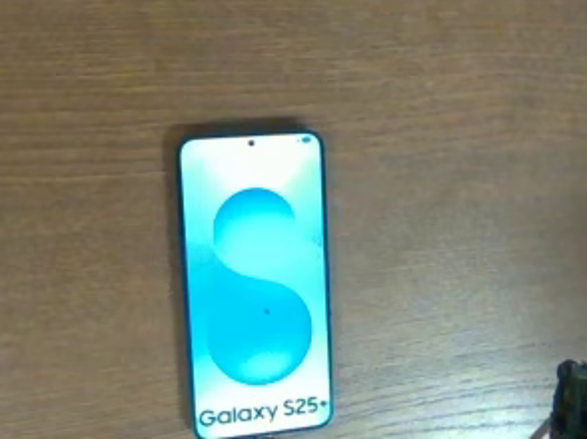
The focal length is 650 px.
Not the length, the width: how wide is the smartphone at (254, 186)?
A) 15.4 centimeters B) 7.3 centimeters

B)

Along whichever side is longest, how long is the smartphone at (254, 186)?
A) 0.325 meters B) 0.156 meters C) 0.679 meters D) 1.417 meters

B)

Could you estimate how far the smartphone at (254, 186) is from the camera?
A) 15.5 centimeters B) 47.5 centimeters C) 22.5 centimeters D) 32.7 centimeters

D)

